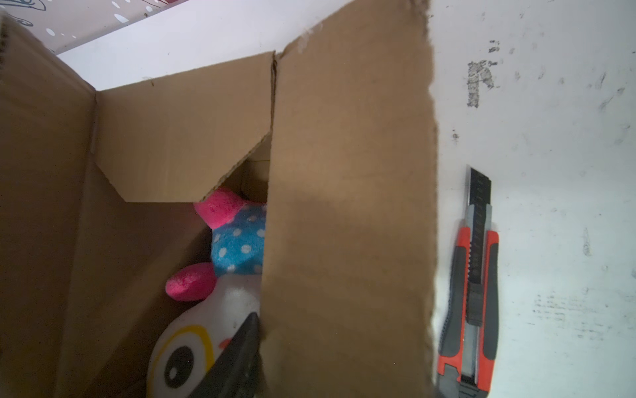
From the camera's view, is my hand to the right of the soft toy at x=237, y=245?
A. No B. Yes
B. Yes
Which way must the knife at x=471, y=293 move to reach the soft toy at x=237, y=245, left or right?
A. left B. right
A. left
